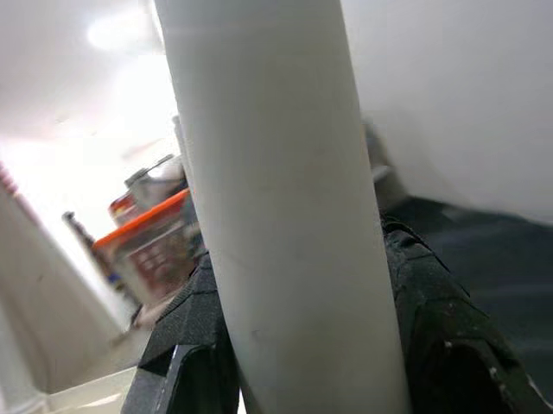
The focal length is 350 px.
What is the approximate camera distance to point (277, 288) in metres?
0.056

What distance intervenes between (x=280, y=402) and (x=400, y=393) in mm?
21

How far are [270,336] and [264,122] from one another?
0.035 meters

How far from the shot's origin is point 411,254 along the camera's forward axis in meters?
0.073

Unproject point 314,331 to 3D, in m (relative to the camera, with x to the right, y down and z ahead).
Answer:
(0.006, 0.021, 0.057)

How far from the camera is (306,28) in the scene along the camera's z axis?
55mm

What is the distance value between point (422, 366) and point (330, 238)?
28 millimetres

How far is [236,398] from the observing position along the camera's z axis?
0.204ft

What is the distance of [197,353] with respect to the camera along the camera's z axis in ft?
0.183

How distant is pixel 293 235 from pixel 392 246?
32mm

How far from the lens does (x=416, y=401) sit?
0.061 meters

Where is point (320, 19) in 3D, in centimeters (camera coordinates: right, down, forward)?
(0.7, -2.9, 5.5)

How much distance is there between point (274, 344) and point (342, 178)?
30 millimetres

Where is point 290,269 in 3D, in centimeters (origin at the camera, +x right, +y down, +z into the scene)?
(0.2, 1.1, 5.6)

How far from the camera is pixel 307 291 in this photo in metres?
0.056

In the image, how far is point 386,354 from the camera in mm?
60

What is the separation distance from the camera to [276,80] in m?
0.054
